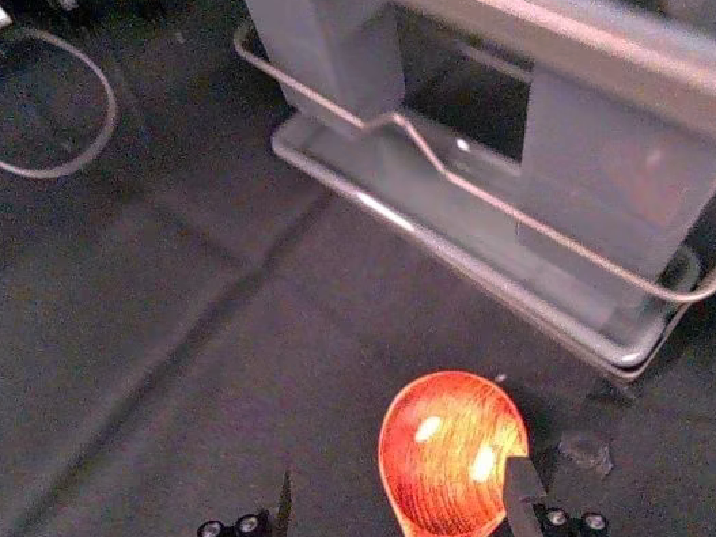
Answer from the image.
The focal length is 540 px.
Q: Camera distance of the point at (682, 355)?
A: 243 mm
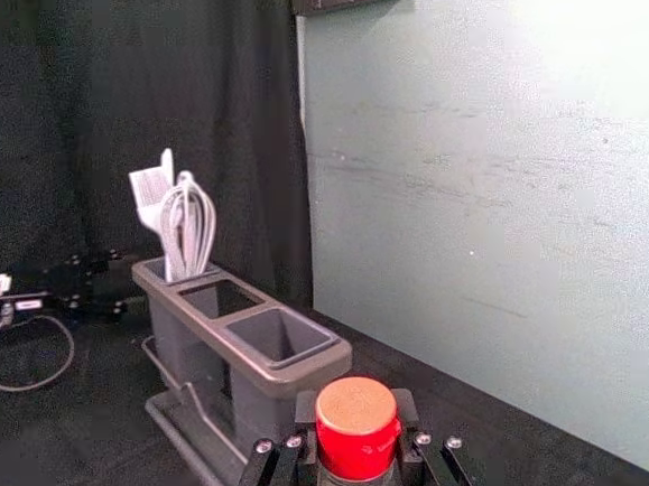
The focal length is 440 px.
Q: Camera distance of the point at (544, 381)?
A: 752 mm
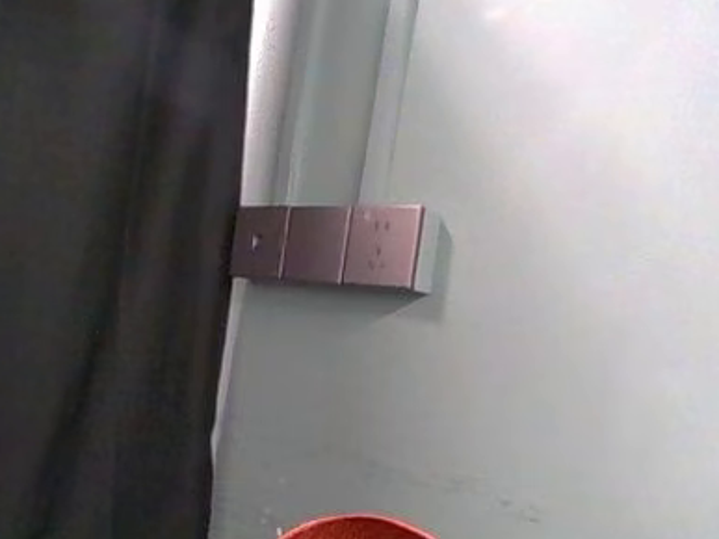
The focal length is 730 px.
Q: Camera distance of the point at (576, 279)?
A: 688 mm
